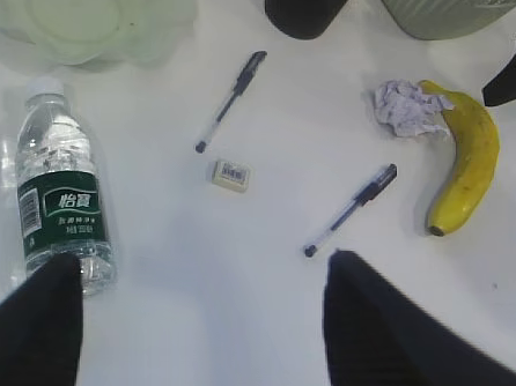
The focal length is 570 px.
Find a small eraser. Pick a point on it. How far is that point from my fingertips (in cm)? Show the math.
Where the fingertips would meet: at (205, 291), depth ≈ 12.0 cm
Small eraser: at (230, 176), depth ≈ 51.0 cm
Forward = object depth − fingertip depth = 51.0 − 12.0 = 39.0 cm
Right of the fingertips ≈ 3.0 cm
Down from the fingertips ≈ -0.1 cm
Total distance = √(forward² + right² + down²) = √(39.0² + 3.0² + (-0.1)²) = 39.1 cm
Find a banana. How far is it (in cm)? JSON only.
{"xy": [472, 126], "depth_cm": 60.3}
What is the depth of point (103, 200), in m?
0.473
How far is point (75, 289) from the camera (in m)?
0.110
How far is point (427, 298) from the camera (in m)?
0.526
